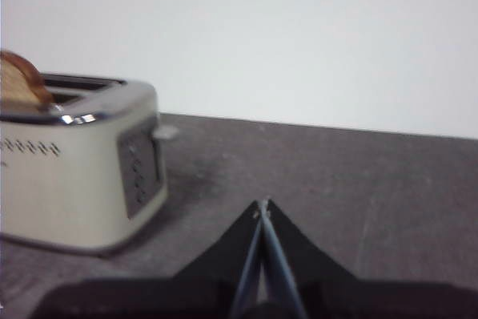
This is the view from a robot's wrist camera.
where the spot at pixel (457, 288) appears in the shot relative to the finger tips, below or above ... below
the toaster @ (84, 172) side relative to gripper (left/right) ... left
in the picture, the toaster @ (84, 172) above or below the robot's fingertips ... above
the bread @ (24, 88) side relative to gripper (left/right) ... left
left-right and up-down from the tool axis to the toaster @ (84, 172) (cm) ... left: 18.2, then down: 9.3
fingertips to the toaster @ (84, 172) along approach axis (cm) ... 22.9
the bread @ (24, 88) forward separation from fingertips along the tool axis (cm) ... 28.8
